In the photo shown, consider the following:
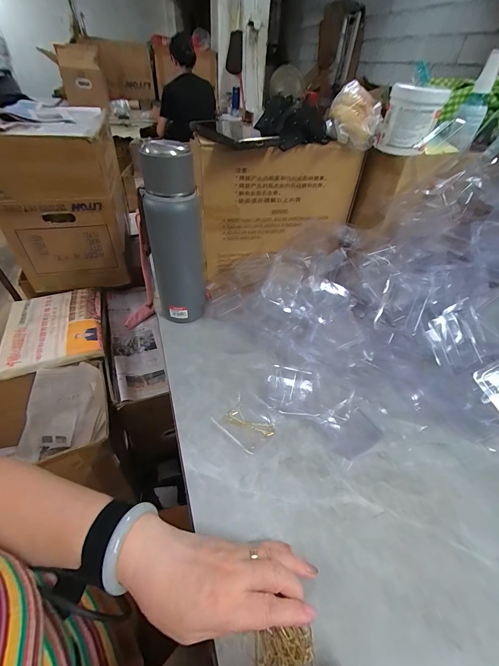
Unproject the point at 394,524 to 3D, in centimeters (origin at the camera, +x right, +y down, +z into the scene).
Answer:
(16.0, 21.1, 31.2)

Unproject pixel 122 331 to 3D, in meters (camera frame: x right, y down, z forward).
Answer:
(-0.461, -0.004, 1.029)

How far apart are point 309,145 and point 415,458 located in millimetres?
482

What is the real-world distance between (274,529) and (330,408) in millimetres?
172

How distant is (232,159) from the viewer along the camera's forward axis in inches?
17.38

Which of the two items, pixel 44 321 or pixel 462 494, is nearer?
pixel 462 494

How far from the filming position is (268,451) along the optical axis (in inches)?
14.19

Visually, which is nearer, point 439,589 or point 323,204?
point 439,589

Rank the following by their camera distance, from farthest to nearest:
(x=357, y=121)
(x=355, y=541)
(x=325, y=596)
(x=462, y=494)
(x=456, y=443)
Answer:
(x=357, y=121) → (x=456, y=443) → (x=462, y=494) → (x=355, y=541) → (x=325, y=596)

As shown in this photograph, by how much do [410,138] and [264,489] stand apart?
536 millimetres

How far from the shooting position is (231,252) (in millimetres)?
554

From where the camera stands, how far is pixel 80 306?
992 millimetres

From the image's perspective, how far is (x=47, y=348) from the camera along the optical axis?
2.743 feet

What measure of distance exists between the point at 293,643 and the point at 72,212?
109.1 centimetres

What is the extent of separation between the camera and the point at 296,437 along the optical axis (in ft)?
1.237

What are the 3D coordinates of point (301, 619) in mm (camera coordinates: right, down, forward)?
(42, 234, 231)

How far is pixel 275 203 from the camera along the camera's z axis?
1.667ft

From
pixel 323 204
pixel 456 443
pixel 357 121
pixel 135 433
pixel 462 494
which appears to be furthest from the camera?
pixel 135 433

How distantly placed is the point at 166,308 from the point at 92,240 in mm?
651

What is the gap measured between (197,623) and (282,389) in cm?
26.2

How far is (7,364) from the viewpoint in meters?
0.789

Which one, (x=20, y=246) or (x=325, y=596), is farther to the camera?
(x=20, y=246)

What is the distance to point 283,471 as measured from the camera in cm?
34.6
